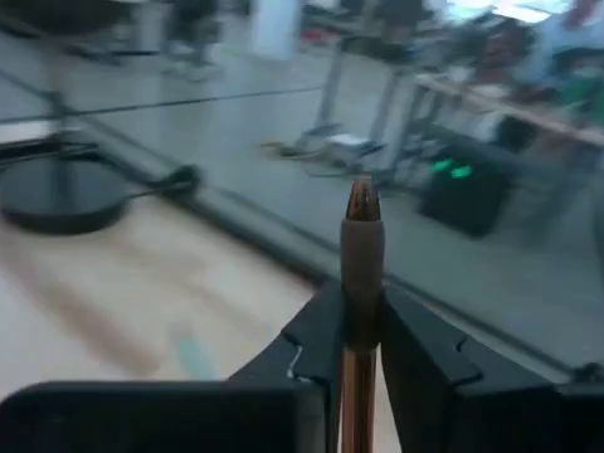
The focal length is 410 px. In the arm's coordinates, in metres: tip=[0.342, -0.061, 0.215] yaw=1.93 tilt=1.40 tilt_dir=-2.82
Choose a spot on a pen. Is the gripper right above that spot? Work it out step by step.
Pen: pixel (360, 252)
Spot straight below the gripper: (362, 297)
Offset right in the picture ≈ -0.006 m
Offset up in the picture ≈ -0.005 m (measured in the arm's xy plane; from this camera angle, the point appears above the landing spot)
Picture right, in the arm's axes = (cos(yaw), sin(yaw)) = (cos(1.93), sin(1.93)) = (-0.352, 0.936)
Picture up, in the arm's axes = (-sin(yaw), cos(yaw)) = (-0.936, -0.352)
Move = offset right × picture right + offset up × picture up = -0.006 × (-0.352, 0.936) + (-0.005) × (-0.936, -0.352) = (0.007, -0.004) m
Goal = tip + move = (0.342, -0.061) + (0.007, -0.004) = (0.349, -0.065) m
Distance to move = √(0.007² + (-0.004)²) = 0.008 m
Lined up (within 0.02 m)? 0.008 < 0.02, so yes
